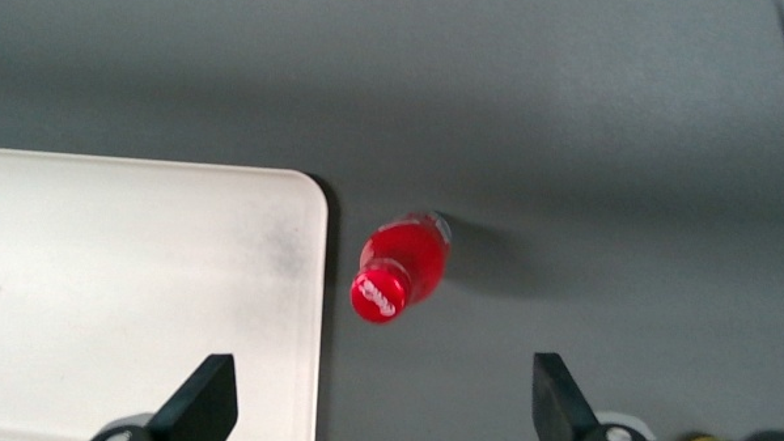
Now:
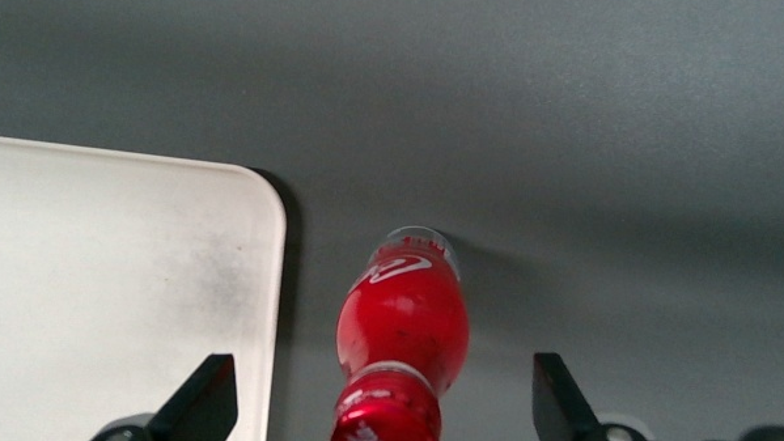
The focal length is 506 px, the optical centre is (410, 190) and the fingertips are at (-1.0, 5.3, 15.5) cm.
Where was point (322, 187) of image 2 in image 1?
[354, 184]
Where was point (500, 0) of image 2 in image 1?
[472, 45]
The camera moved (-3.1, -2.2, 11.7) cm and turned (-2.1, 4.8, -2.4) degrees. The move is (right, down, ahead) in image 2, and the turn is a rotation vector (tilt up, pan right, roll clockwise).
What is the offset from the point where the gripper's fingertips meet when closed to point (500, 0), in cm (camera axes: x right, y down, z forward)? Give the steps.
Same point in image 1: (472, 45)
Lens distortion: small
Corrected for the turn = (472, 45) rotated by (2.1, -4.8, 2.4) degrees = (436, 28)
Parallax in x = 436 - 500 = -64 px
Pixels from centre = 436 - 410 = 26 px
Depth = (focal length * move right - pixels from centre * move ahead) / parallax = (506 * (-3.1) - 26 * 11.7) / (-64) = (-1568.6 - 304.2) / (-64) = -1872.8 / (-64) = 29.3 cm
Right of the camera = (x - centre x) * depth / focal length = (500 - 410) * 29.3 / 506 = 5.2 cm
Down from the camera = (y - centre y) * depth / focal length = (0 - 190) * 29.3 / 506 = -11.0 cm
From the fingertips = (right, down, depth) - fingertips = (5.2, -11.0, 29.3) - (-1.0, 5.3, 15.5) = (6.2, -16.3, 13.8) cm
Between the fingers? no
